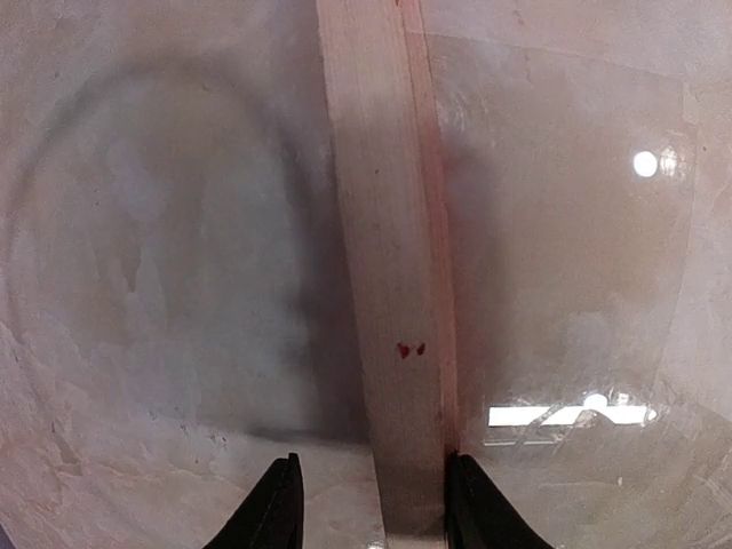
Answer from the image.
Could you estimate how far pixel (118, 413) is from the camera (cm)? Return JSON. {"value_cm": 11.4}
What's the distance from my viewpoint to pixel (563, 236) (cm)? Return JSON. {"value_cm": 8.6}
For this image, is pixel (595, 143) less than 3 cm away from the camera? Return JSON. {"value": false}
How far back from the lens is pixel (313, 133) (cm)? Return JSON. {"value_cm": 8.7}
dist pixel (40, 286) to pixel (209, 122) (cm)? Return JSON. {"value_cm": 8.6}
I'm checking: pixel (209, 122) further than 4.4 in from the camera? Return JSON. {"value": false}
